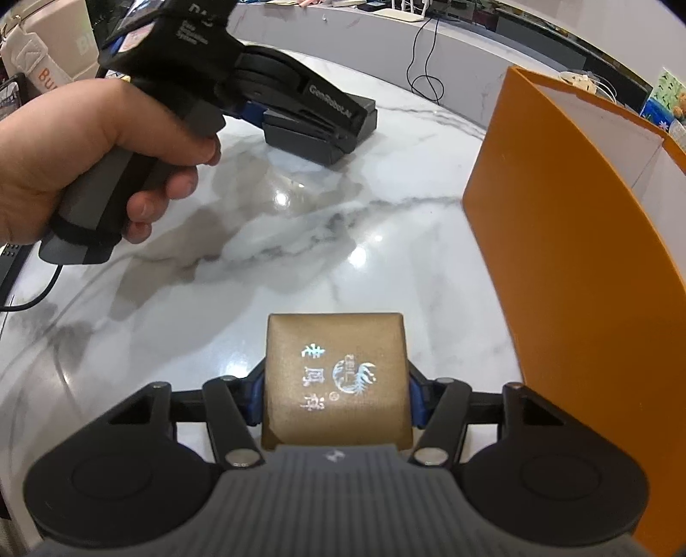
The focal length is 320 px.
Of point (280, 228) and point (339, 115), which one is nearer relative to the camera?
point (339, 115)

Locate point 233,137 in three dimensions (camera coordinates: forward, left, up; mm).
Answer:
(285, 104, 150)

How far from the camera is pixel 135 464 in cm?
4.7

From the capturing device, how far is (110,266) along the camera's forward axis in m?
0.207

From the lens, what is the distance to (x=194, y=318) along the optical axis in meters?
0.187

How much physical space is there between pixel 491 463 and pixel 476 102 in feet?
4.076

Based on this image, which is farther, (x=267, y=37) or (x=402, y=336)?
(x=267, y=37)

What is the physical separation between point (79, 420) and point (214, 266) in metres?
0.146

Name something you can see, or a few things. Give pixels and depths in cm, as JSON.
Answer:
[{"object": "gold box", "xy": [336, 381], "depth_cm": 11.0}]

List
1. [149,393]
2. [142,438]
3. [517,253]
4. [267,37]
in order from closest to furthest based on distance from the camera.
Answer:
1. [142,438]
2. [149,393]
3. [517,253]
4. [267,37]

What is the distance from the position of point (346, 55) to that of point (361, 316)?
150.1 cm

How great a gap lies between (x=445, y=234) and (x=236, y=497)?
0.706 feet

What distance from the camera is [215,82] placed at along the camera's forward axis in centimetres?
12.2

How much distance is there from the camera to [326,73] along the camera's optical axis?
368mm

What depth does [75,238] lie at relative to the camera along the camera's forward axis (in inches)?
4.32

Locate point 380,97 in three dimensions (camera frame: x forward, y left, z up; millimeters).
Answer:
(329, -49, 223)

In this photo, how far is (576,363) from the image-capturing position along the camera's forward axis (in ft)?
0.352

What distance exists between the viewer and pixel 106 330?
0.593 ft
